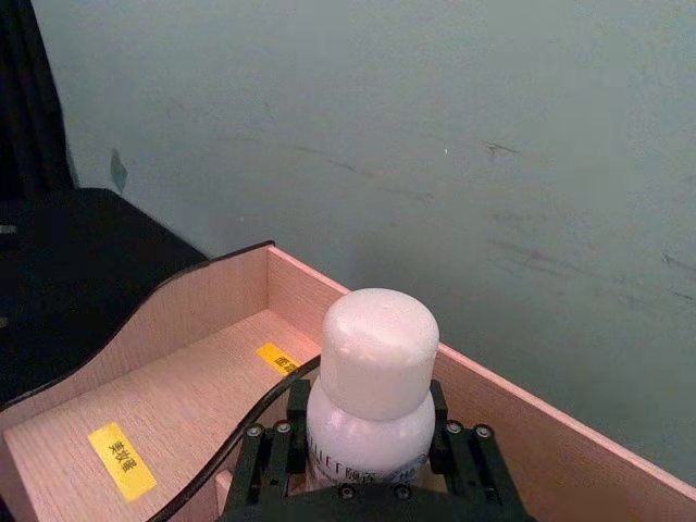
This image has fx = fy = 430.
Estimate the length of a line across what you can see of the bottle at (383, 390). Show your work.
Physical size ≈ 3.7 cm
Edge pixels: (312, 387), (428, 393)
Size in the image = √((428 − 312)² + (393 − 387)²) = 116 px
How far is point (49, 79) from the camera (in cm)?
75.3
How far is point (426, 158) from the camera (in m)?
0.301
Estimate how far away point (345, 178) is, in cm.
35.9
